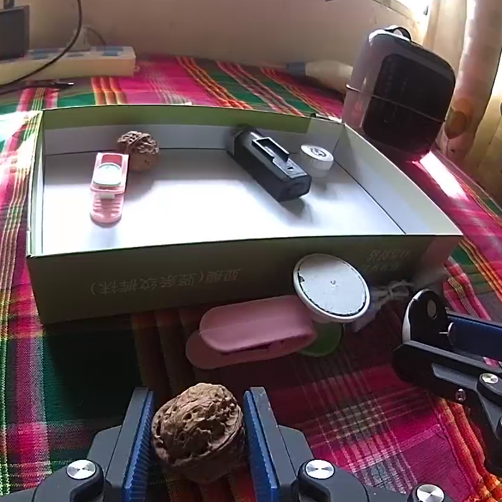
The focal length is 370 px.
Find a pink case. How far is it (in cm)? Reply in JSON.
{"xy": [270, 328], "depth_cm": 13.0}
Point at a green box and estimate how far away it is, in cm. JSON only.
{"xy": [100, 268], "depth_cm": 12.4}
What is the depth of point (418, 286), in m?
0.183
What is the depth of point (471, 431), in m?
0.139
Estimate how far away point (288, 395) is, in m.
0.140
